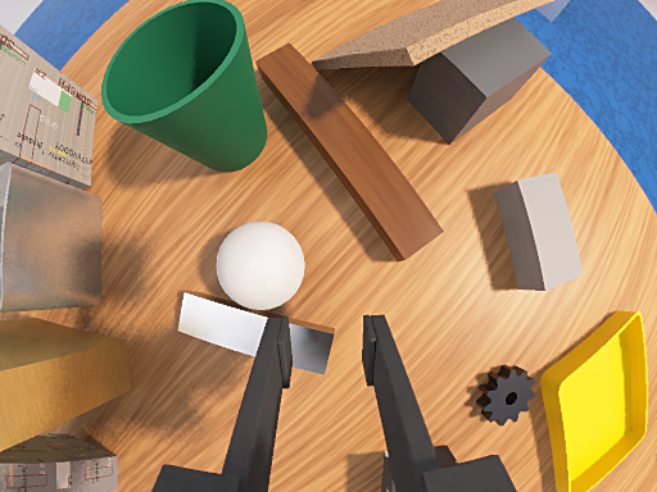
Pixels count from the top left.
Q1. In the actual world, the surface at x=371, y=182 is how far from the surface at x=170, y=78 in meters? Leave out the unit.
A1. 0.12

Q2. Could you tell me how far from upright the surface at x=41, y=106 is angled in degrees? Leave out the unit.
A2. 0

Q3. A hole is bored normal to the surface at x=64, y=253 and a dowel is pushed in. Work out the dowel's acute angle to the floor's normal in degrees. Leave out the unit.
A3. 90

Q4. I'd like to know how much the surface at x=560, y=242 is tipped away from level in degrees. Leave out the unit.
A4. 0

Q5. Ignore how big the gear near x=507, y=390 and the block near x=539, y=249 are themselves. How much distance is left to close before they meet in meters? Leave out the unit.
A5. 0.05

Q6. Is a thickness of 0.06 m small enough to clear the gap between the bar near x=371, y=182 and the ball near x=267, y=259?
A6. No

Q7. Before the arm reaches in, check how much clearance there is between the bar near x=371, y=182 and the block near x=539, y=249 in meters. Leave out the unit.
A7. 0.05

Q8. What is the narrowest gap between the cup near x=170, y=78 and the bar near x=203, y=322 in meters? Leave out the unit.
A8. 0.07

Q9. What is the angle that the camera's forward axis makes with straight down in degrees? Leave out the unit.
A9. 6

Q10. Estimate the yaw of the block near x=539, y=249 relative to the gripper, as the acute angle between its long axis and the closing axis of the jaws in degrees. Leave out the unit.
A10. 78

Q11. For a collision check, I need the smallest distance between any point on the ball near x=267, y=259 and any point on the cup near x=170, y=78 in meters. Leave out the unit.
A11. 0.04

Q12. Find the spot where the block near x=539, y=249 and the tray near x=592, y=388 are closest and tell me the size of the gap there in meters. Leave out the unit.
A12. 0.06

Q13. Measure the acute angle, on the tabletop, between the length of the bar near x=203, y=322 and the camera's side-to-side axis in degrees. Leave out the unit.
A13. 13

